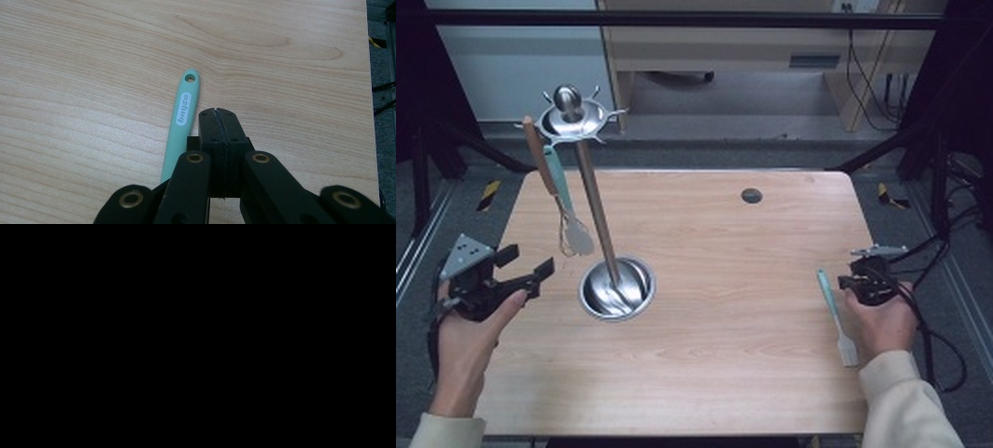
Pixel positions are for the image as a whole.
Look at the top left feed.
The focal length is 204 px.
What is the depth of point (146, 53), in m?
0.16
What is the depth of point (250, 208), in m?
0.07
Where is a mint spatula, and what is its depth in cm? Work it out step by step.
Location: (184, 116)
Edges: (170, 124), (190, 128)
Size in pixels = √((190 - 170)² + (128 - 124)²) = 20 px
True size ≈ 1.3 cm
Distance from the camera = focal length × true size / size in pixels = 204 × 1.3 / 20 = 13.3 cm
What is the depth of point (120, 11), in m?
0.18
